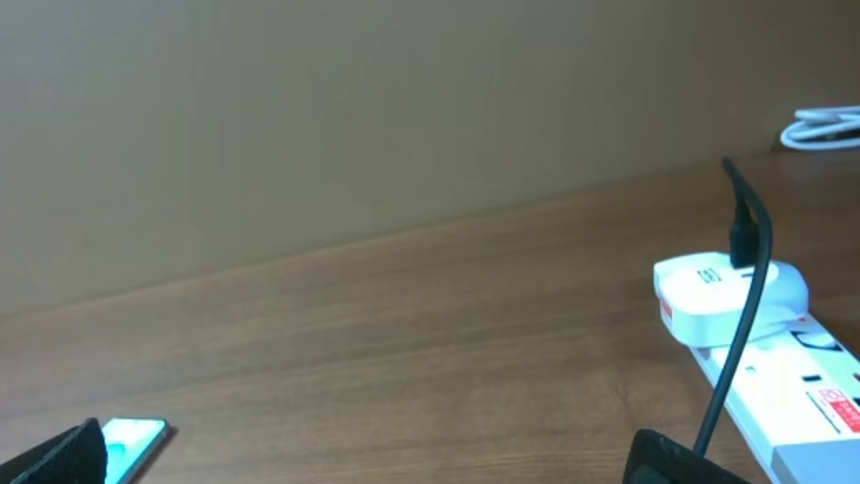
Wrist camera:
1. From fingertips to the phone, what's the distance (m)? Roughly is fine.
I'd put it at 0.38 meters.
